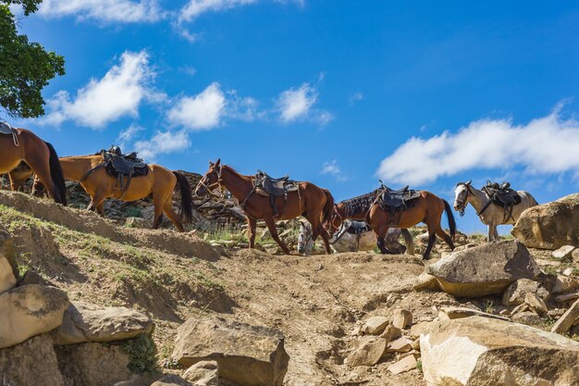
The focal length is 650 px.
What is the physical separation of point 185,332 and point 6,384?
235cm

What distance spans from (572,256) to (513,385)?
998cm

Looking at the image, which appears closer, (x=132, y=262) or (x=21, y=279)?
(x=21, y=279)

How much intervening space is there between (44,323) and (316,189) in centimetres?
1393

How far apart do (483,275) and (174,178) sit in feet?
31.7

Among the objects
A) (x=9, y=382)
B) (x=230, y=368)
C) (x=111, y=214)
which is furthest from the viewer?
(x=111, y=214)

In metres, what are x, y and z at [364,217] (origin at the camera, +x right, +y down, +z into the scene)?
(2.31, 0.74, 19.97)

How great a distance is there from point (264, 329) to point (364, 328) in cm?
394

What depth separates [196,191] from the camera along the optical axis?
61.4 feet

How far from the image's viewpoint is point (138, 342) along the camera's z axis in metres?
6.68

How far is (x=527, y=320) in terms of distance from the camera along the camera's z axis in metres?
11.8

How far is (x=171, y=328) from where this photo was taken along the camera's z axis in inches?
360

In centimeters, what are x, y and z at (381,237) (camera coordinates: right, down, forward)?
(266, 128, 1888)

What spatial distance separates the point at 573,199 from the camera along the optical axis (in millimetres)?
18719

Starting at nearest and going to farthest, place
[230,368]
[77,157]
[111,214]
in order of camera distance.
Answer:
[230,368] < [77,157] < [111,214]

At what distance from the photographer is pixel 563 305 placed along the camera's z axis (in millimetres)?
12766

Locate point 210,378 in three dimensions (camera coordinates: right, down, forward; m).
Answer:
(-0.80, 1.87, 6.58)

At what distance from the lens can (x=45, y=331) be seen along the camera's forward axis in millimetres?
6086

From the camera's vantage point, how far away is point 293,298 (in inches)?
512

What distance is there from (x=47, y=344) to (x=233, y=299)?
574cm

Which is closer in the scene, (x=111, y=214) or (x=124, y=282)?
(x=124, y=282)

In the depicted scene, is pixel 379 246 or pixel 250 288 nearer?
pixel 250 288

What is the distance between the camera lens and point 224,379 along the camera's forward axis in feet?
24.6
